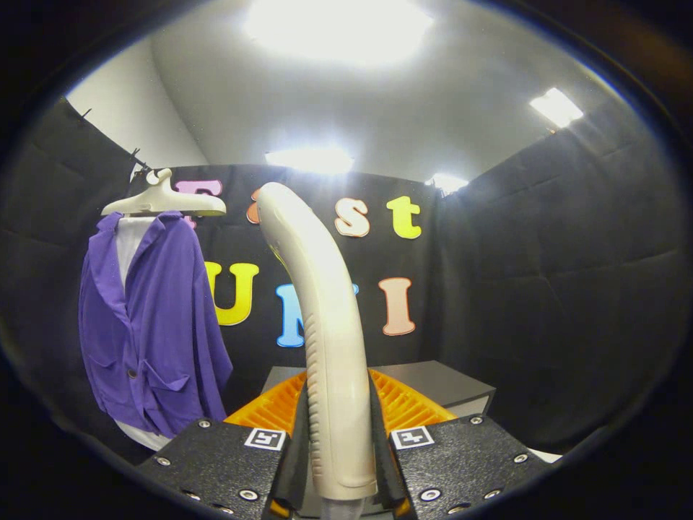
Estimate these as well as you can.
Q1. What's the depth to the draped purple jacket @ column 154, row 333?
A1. ~0.309 m

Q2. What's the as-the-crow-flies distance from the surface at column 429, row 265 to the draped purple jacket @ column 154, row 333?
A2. ~1.167 m

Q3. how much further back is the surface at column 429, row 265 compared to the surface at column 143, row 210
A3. ~0.781 m

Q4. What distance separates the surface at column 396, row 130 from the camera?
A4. ~2.567 m

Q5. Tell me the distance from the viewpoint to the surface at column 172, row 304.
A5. ~0.340 m

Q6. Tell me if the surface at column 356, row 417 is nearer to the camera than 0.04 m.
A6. nope

